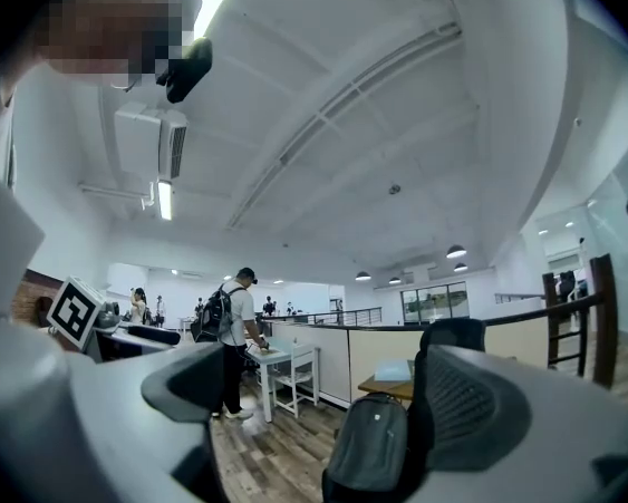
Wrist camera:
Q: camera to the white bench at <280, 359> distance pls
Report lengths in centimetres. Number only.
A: 160.6
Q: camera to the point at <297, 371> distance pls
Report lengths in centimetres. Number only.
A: 181.6
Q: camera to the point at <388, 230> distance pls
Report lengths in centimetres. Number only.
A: 487.7
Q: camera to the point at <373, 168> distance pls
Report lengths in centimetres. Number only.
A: 265.7
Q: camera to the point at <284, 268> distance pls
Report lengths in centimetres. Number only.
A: 512.9
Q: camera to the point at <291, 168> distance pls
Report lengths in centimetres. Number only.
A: 282.2
